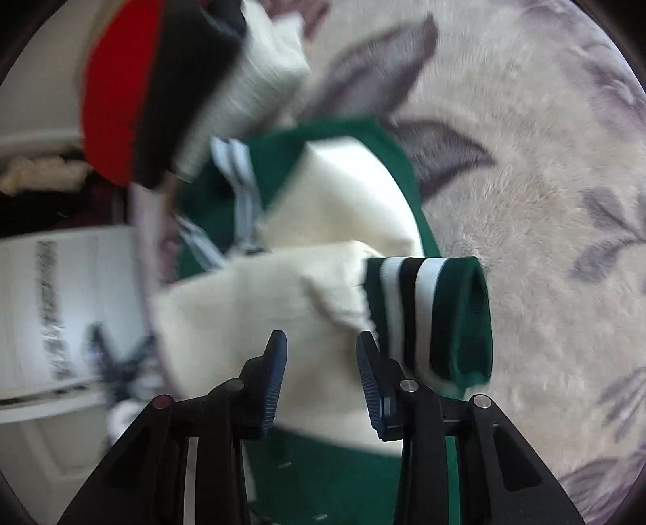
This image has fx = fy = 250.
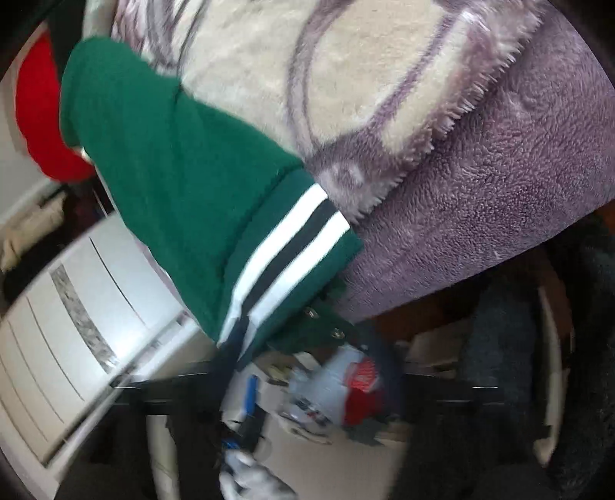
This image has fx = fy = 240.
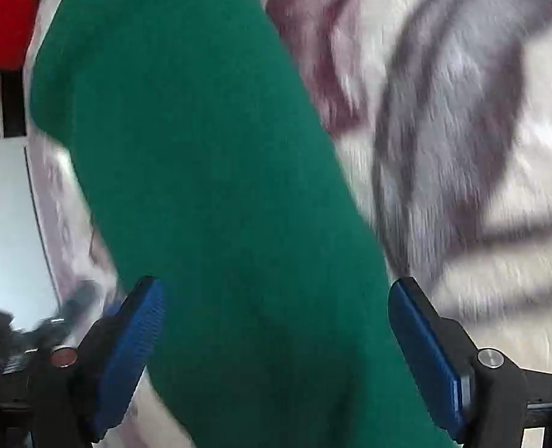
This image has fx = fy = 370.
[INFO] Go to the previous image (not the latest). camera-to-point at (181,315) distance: 1.510 m
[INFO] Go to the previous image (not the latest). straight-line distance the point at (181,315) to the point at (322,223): 1.731 m
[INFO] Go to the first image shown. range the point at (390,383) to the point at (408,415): 0.014 m
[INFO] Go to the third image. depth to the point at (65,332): 0.304 m
